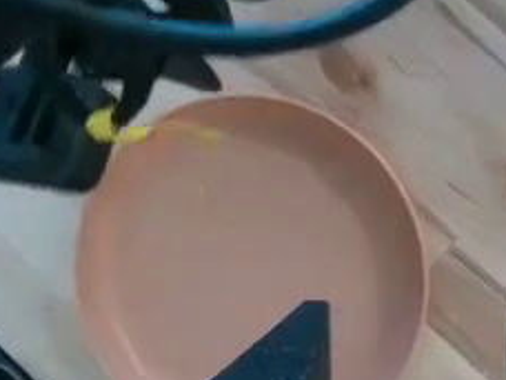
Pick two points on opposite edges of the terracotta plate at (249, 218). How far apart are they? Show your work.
Actual span ≈ 18.9 cm
Opposite edges: (78, 251), (424, 268)
Apparent span = √((424 − 78)² + (268 − 251)²) = 346 px
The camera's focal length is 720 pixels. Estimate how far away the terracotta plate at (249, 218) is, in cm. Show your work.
Depth = focal length × actual span / apparent span = 720 × 18.9 / 346 = 39.3 cm
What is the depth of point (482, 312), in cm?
36.7
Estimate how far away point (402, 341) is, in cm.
37.3
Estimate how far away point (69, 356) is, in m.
0.41
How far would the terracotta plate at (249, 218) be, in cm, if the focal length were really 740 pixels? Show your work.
Depth = focal length × actual span / apparent span = 740 × 18.9 / 346 = 40.4 cm
